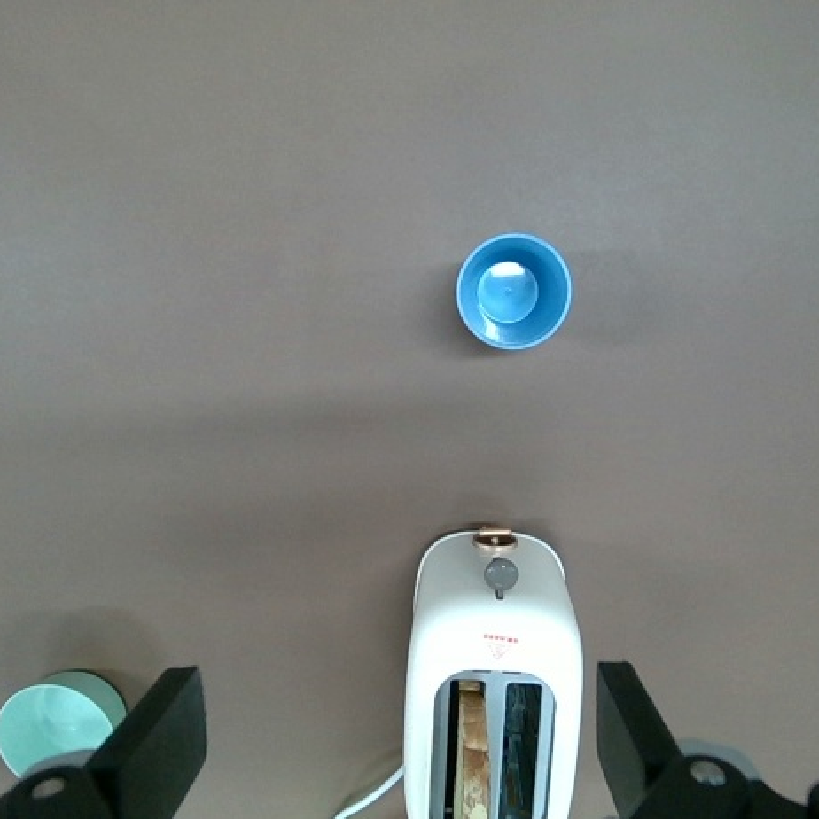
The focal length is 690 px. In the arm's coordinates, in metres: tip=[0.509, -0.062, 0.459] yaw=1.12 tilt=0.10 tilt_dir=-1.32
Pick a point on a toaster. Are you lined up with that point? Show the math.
Toaster: pixel (493, 708)
Spot straight below the gripper: (466, 403)
Offset right in the image ≈ 0.025 m
Offset up in the image ≈ -0.212 m
Image right, in the arm's axes = (cos(yaw), sin(yaw)) = (cos(1.12), sin(1.12)) = (0.436, 0.900)
Image up, in the arm's axes = (-sin(yaw), cos(yaw)) = (-0.900, 0.436)
Move = offset right · image right + offset up · image up = 0.025 · (0.436, 0.900) + (-0.212) · (-0.900, 0.436) = (0.202, -0.070) m
Target = tip + move = (0.509, -0.062) + (0.202, -0.070) = (0.711, -0.132) m
Length of the move = √(0.202² + (-0.070)²) = 0.214 m
Lined up (within 0.02 m)? 0.214 ≥ 0.02, so no
